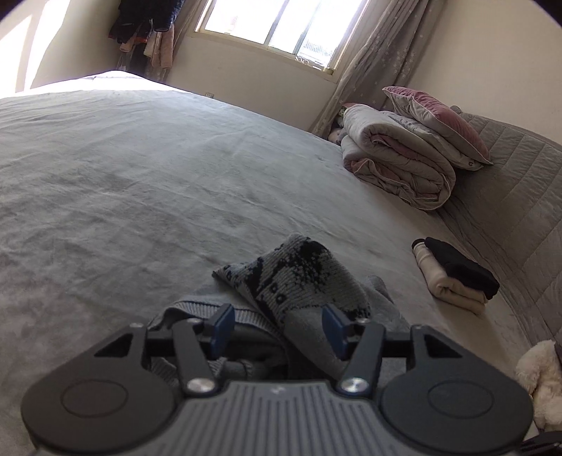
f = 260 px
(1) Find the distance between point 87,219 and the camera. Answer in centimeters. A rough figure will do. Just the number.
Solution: 26
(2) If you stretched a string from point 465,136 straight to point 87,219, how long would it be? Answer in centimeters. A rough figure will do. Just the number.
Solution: 122
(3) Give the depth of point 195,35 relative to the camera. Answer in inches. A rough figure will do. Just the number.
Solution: 67
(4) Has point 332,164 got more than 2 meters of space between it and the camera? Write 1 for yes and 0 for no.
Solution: 0
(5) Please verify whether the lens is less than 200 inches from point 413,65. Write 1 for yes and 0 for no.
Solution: 1
